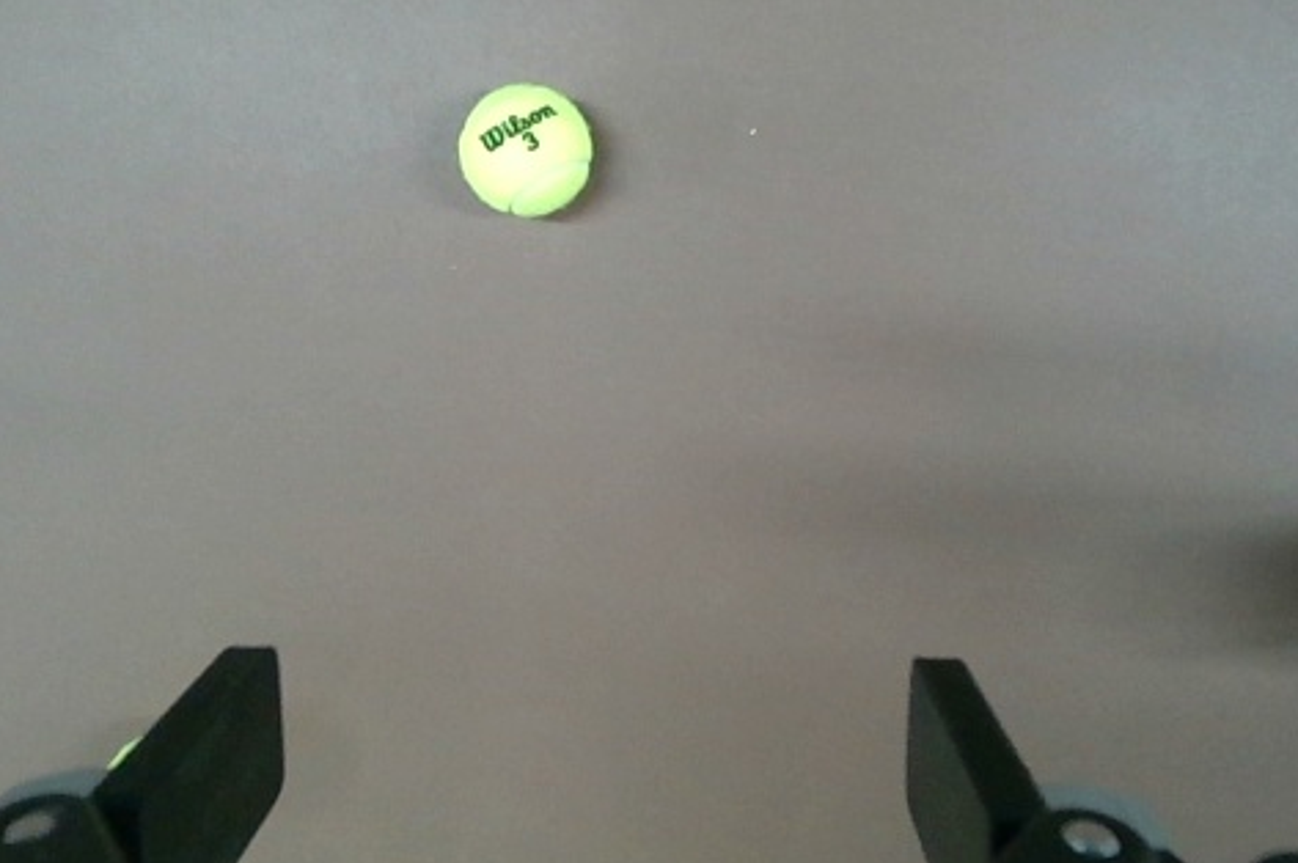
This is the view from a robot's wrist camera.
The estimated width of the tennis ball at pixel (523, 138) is 67 millimetres.
